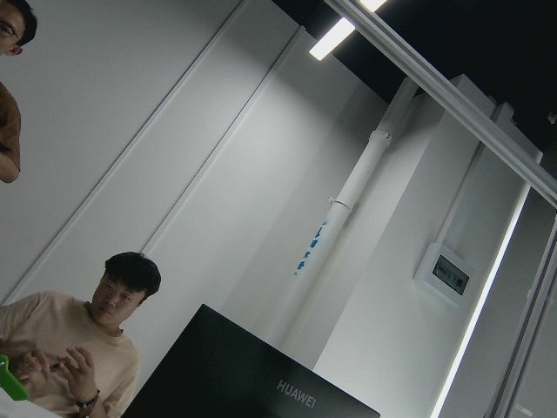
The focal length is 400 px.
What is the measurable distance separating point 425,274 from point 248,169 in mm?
1268

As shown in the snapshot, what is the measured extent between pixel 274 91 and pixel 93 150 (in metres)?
1.23

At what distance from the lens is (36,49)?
228.4 cm

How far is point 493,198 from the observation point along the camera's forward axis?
2.47 m

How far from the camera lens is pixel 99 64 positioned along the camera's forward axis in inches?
94.59

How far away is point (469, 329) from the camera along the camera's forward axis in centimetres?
231.8

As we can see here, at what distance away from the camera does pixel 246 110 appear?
269.7 centimetres

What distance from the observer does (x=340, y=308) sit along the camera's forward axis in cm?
206.8

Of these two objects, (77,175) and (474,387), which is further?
(77,175)

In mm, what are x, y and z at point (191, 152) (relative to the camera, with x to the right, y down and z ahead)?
(-559, -346, 2543)

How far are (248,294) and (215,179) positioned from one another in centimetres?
76.7

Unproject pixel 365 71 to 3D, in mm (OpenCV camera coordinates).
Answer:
(644, -1022, 3032)

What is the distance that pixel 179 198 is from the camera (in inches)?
97.97

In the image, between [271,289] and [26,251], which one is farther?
[271,289]

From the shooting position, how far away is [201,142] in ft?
8.45

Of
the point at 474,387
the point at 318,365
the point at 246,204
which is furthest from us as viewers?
the point at 246,204

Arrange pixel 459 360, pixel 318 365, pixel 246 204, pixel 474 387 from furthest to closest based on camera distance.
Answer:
pixel 246 204 > pixel 459 360 > pixel 474 387 > pixel 318 365

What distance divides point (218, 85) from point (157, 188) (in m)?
0.79

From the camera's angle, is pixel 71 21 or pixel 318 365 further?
pixel 71 21

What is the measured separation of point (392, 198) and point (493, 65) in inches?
45.80

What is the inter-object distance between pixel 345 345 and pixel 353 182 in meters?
0.99

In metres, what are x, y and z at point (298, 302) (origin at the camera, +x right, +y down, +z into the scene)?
(0.107, 0.546, 2.312)

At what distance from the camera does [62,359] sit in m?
1.28
